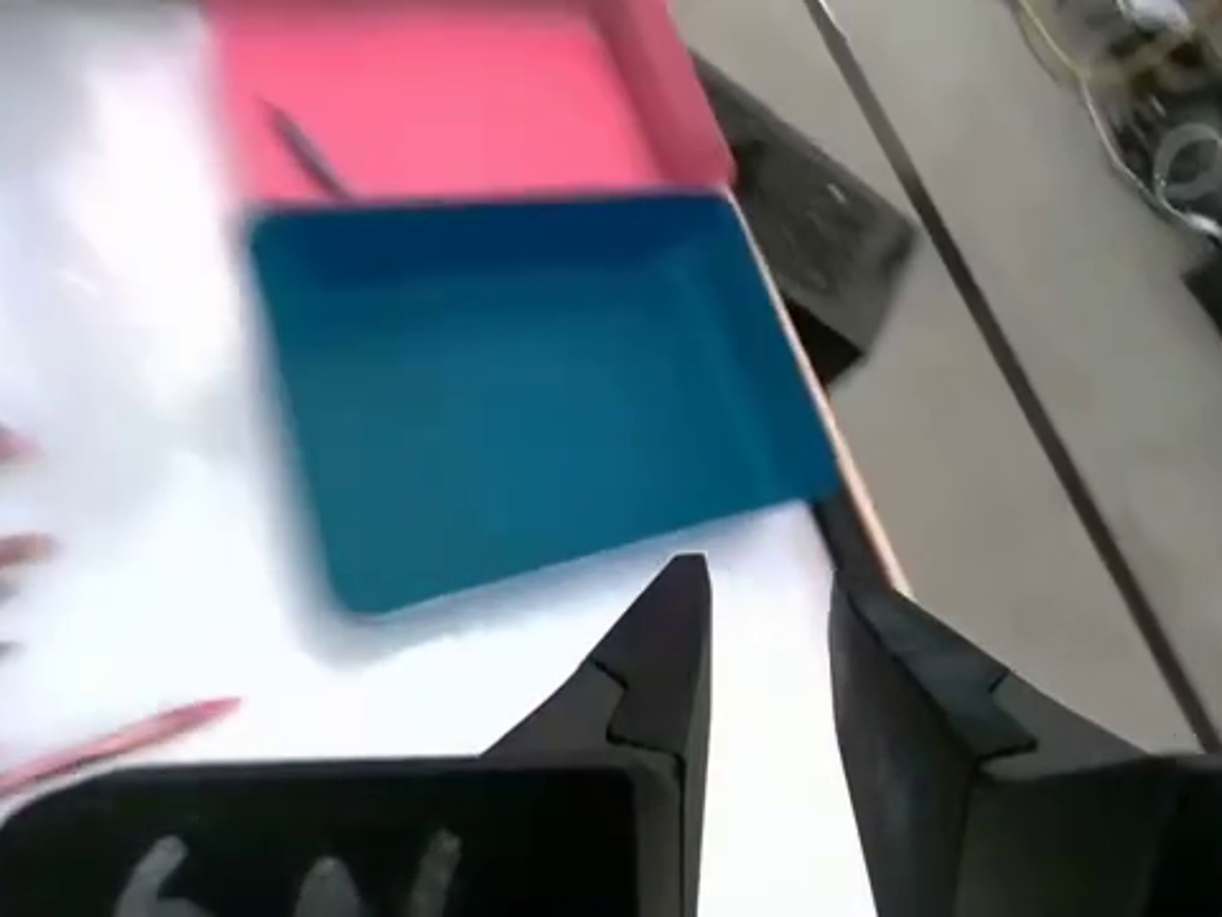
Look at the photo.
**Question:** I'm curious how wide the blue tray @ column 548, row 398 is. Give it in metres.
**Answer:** From the image, the width of the blue tray @ column 548, row 398 is estimated at 0.258 metres.

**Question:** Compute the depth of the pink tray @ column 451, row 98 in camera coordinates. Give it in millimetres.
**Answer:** The range from the camera to the pink tray @ column 451, row 98 is 523 millimetres.

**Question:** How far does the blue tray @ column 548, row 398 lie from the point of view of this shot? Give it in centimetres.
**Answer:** Seen from the camera, the blue tray @ column 548, row 398 lies at a depth of 46.4 centimetres.

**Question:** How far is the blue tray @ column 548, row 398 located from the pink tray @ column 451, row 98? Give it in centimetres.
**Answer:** The real-world distance between the blue tray @ column 548, row 398 and the pink tray @ column 451, row 98 is approximately 21.8 centimetres.

